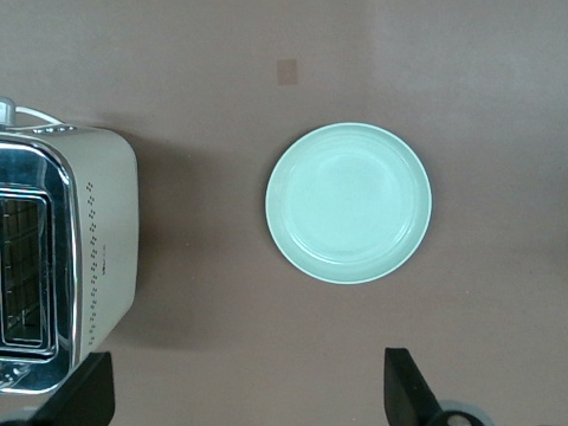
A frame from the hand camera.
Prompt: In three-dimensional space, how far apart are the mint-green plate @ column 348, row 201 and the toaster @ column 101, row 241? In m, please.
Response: 0.288 m

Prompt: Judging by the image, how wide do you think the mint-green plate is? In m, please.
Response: 0.201 m

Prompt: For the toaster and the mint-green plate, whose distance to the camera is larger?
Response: The mint-green plate

